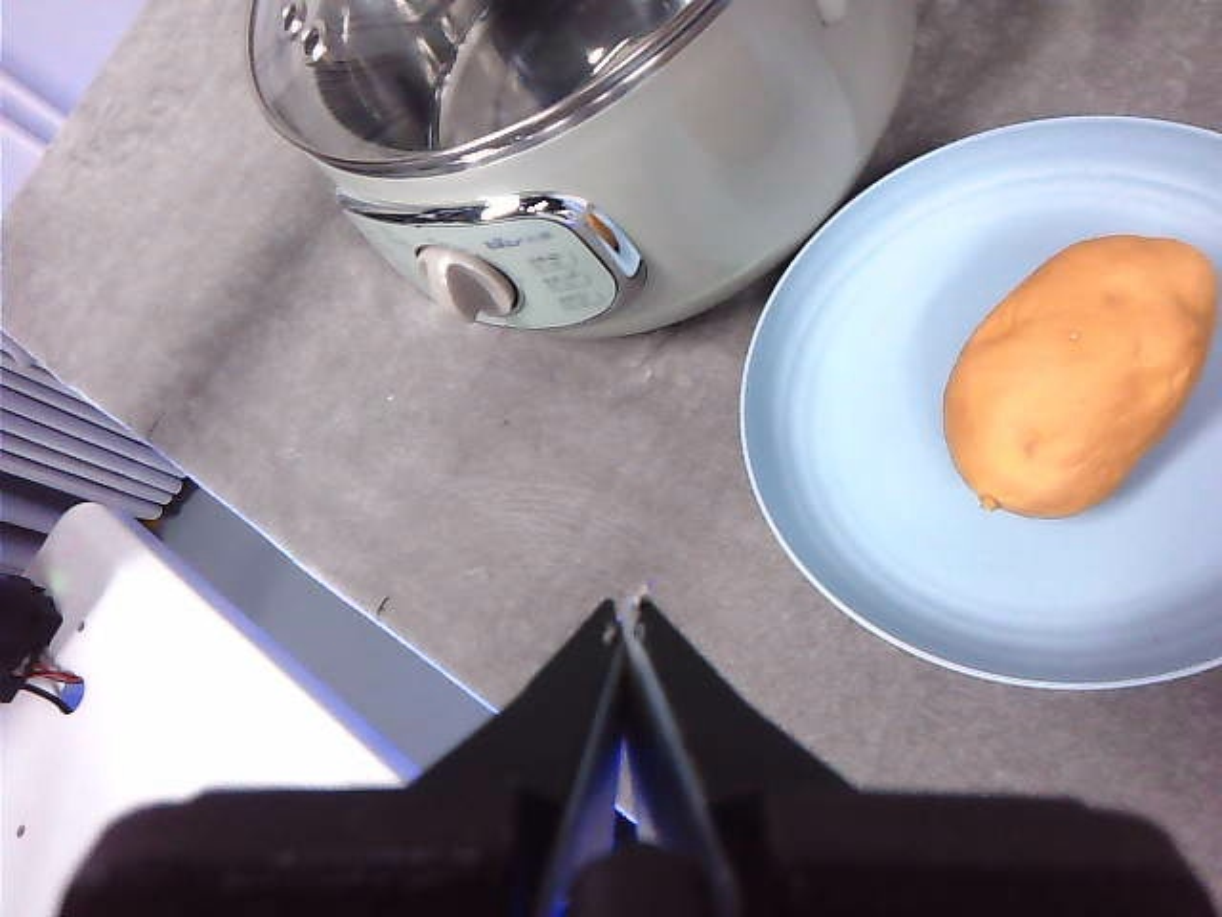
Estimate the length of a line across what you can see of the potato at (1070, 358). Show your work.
Physical size: about 5.9 cm
Opposite edges: (1005, 300), (1159, 437)
Size in pixels = sqrt((1159 - 1005)^2 + (437 - 300)^2) = 206 px
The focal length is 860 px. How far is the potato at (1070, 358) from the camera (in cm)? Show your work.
Depth = focal length * physical size / size in pixels = 860 * 5.9 / 206 = 24.6 cm
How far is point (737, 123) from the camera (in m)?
0.280
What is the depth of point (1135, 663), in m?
0.252
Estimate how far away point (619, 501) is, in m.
0.362
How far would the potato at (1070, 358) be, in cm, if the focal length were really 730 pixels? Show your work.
Depth = focal length * physical size / size in pixels = 730 * 5.9 / 206 = 20.9 cm
